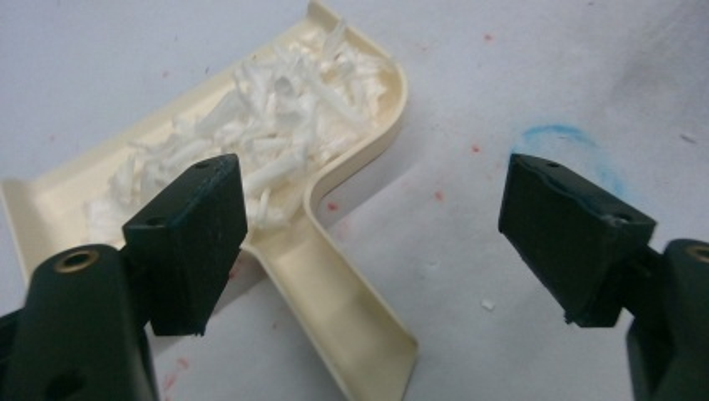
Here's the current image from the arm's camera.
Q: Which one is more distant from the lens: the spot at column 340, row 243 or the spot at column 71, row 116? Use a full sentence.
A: As for the spot at column 340, row 243 and the spot at column 71, row 116, the farther away is the spot at column 71, row 116.
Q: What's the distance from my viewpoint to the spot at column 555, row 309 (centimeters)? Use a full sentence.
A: The camera sees the spot at column 555, row 309 at a depth of 12.9 centimeters.
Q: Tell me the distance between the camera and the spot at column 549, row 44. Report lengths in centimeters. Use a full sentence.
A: The distance from the camera to the spot at column 549, row 44 comes out to 18.6 centimeters.
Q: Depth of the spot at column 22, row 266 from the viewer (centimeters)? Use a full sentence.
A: Relative to the camera, the spot at column 22, row 266 sits at a depth of 15.4 centimeters.
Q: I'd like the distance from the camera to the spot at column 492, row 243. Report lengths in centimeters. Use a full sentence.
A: In this image, the depth of the spot at column 492, row 243 is roughly 14.3 centimeters.
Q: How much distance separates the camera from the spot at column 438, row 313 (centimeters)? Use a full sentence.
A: The z-distance from the camera to the spot at column 438, row 313 is 13.3 centimeters.
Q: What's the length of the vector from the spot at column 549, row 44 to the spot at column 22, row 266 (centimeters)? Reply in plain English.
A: Straight-line distance, the spot at column 549, row 44 to the spot at column 22, row 266: 26.8 centimeters.
